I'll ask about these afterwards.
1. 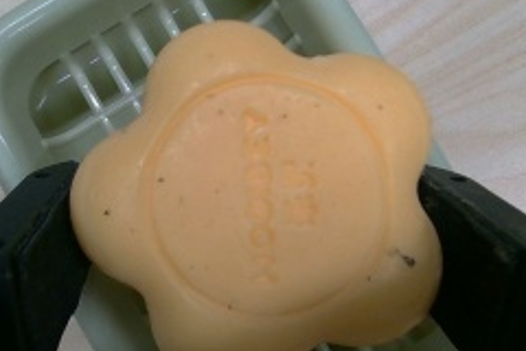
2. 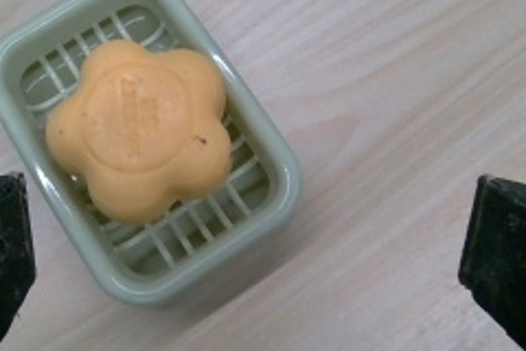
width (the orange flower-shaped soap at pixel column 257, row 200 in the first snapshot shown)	6.1 centimetres
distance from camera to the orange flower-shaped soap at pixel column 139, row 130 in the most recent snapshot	15.7 centimetres
